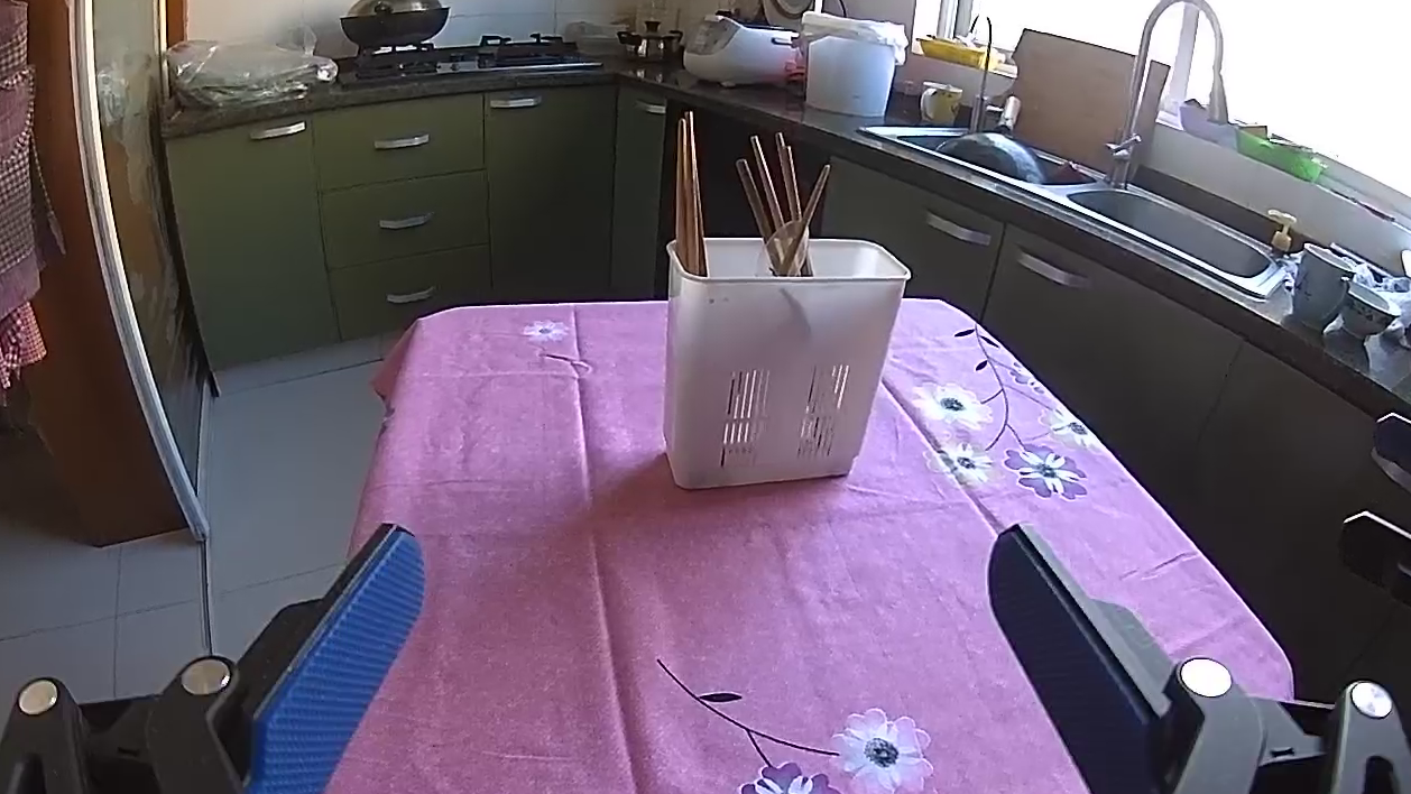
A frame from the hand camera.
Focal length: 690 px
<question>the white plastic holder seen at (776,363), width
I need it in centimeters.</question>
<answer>My estimate is 14.1 cm.</answer>
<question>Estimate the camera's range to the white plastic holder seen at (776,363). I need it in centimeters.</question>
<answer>It's about 42.0 cm away.</answer>
